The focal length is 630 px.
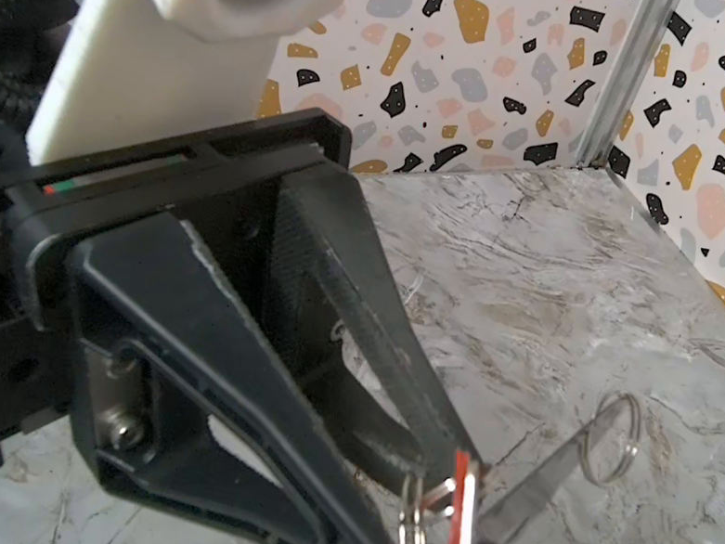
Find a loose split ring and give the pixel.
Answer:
[612,432]

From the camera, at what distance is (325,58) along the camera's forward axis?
2.274 feet

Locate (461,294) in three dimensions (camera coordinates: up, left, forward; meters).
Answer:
(-0.020, -0.102, 0.615)

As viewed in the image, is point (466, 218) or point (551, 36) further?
point (551, 36)

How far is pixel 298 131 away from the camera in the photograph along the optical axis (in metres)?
0.182

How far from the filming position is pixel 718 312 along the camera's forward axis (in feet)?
2.187

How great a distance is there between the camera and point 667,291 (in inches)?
26.61

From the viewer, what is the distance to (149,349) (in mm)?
129

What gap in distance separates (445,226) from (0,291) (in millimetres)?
569

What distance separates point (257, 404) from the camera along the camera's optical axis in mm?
121

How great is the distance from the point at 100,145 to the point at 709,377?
0.616 m

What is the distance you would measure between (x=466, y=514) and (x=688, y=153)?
2.534 ft

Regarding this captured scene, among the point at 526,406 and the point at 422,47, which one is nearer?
the point at 526,406

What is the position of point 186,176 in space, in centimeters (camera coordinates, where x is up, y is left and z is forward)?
(2.1, 3.9, 15.1)

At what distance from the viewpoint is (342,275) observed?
14.4 cm

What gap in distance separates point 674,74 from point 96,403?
79.9 centimetres

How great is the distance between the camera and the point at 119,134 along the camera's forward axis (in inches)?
6.02

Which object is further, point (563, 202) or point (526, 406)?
point (563, 202)
